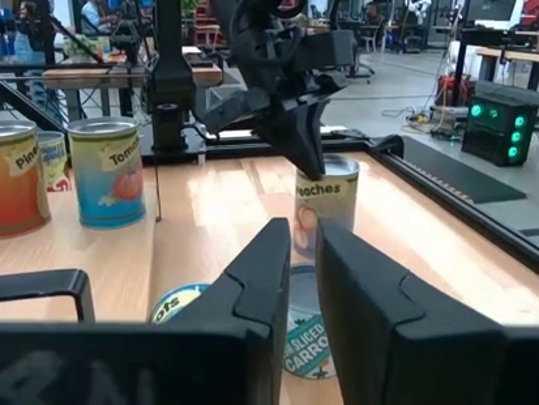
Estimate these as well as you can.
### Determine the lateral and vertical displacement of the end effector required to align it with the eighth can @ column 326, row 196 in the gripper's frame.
Right 0.050 meters, then down 0.119 meters

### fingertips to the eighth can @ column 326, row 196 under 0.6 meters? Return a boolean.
True

